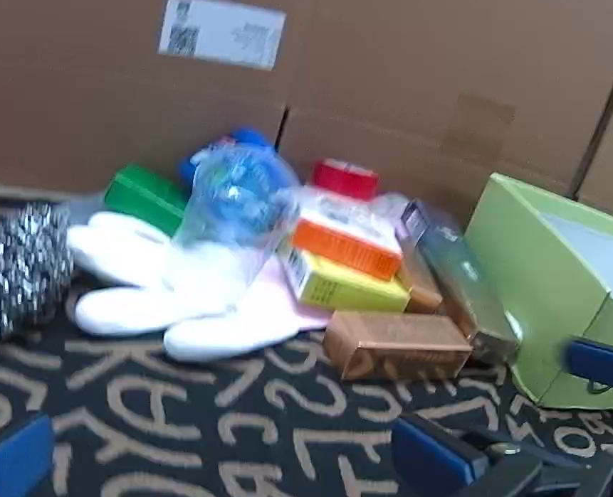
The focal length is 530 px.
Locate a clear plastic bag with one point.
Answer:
[240, 203]

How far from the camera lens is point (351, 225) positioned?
0.328 meters

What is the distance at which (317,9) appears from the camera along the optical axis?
1.145 feet

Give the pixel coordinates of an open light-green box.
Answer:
[602, 281]

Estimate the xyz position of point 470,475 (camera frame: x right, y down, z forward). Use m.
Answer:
(0.034, 0.044, 0.096)

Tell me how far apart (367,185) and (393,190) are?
0.082 m

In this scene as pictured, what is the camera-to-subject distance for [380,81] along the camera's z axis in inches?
15.54

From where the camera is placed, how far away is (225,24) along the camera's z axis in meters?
0.335

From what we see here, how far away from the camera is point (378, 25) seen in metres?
0.370

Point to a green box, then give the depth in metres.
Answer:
[144, 195], 0.315 metres

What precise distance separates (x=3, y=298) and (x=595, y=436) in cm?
35.5

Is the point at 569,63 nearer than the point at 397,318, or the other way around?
the point at 397,318

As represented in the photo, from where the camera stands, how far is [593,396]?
311mm

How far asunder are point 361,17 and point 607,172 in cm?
35.2

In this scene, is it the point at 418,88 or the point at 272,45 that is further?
the point at 418,88

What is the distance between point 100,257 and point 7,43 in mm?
168

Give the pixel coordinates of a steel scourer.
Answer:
(23, 266)

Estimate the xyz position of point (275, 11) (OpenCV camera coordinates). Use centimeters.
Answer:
(-1.6, -16.4, 34.1)

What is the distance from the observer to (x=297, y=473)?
20.4 centimetres

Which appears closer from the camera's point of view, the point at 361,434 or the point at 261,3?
the point at 361,434

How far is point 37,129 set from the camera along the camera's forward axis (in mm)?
327
